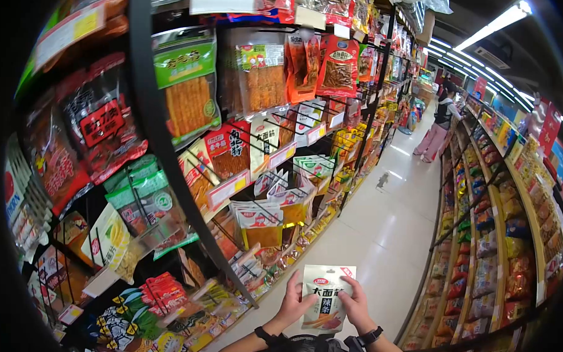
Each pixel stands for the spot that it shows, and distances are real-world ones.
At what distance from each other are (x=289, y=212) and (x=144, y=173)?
0.68 metres

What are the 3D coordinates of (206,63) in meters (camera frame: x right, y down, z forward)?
(-0.167, -0.244, 0.341)

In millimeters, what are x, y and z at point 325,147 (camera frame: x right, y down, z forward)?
(369, -239, 1564)

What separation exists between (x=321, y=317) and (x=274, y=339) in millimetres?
151

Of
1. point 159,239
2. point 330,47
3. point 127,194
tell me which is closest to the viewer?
point 127,194

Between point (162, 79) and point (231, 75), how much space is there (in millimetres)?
212

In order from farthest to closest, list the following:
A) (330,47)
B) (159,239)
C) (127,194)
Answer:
(330,47), (159,239), (127,194)

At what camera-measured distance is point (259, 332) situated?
365 mm

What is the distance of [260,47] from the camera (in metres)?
0.40

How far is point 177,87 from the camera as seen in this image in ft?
1.05

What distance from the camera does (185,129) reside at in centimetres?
38.8

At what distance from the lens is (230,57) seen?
41.0 cm

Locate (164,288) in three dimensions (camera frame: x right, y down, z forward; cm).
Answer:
(-40.5, 38.2, 47.2)

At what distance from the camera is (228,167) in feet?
2.19

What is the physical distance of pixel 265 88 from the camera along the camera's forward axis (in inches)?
18.38

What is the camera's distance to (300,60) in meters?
0.51

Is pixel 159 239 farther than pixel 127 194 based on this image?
Yes

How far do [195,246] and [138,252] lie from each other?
1.114ft

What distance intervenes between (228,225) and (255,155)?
0.977 ft

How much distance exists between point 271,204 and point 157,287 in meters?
0.57

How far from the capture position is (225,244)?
74.6 centimetres

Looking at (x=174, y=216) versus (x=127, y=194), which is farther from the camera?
(x=174, y=216)

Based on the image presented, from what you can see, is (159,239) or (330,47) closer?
(159,239)
